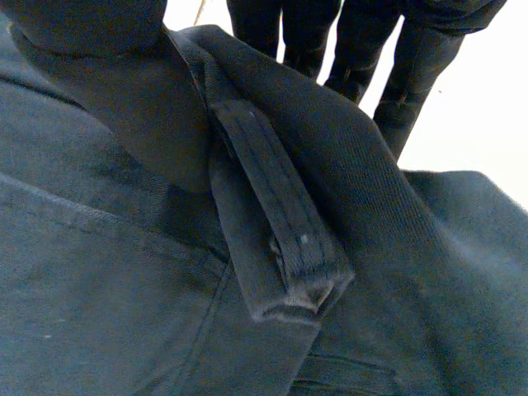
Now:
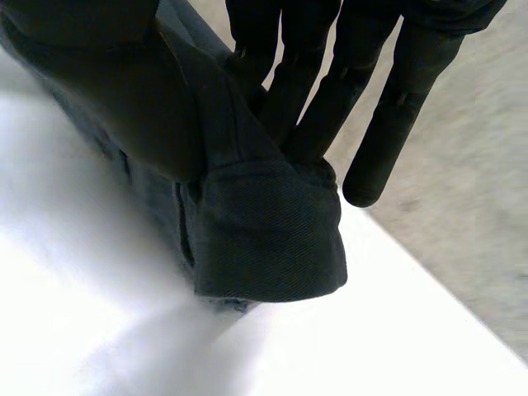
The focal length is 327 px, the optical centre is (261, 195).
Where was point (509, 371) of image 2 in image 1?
out of view
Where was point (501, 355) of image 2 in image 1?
out of view
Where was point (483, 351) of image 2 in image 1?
out of view
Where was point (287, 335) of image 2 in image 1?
out of view
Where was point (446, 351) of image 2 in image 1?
out of view
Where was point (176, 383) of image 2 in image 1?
out of view
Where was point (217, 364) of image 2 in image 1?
out of view
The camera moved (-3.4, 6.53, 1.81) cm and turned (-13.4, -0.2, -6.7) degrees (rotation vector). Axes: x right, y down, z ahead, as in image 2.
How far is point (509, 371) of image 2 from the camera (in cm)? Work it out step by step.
Match in image 1: out of view, so can't triangulate
Depth ≈ 48.5 cm
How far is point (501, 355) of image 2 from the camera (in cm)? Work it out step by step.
Match in image 1: out of view, so can't triangulate
Depth ≈ 50.9 cm
